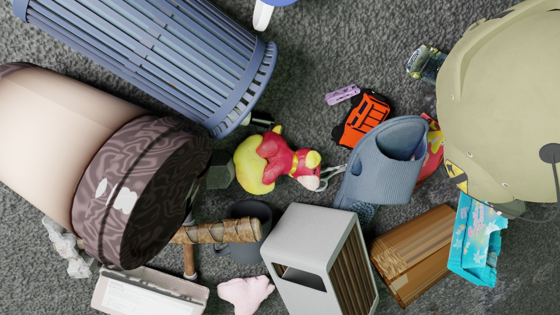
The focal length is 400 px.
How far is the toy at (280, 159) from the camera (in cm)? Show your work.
Opposite edges: (233, 160), (321, 160)
Physical span ≈ 13.3 cm
Span in the image = 321 - 233 = 88 px
Distance from the camera = focal length · physical span / span in the image = 400 · 13.3 / 88 = 60.5 cm
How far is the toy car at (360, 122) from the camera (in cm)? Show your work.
Opposite edges: (332, 140), (382, 95)
Physical span ≈ 10.1 cm
Span in the image = √((382 - 332)² + (140 - 95)²) = 67 px
Distance from the camera = focal length · physical span / span in the image = 400 · 10.1 / 67 = 60.3 cm
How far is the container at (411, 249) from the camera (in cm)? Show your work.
Opposite edges: (373, 264), (455, 212)
Physical span ≈ 17.7 cm
Span in the image = √((455 - 373)² + (264 - 212)²) = 97 px
Distance from the camera = focal length · physical span / span in the image = 400 · 17.7 / 97 = 73.0 cm
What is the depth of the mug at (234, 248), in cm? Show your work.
Opposite edges: (255, 200), (237, 262)
Physical span ≈ 10.5 cm
Span in the image = √((255 - 237)² + (262 - 200)²) = 65 px
Distance from the camera = focal length · physical span / span in the image = 400 · 10.5 / 65 = 64.6 cm
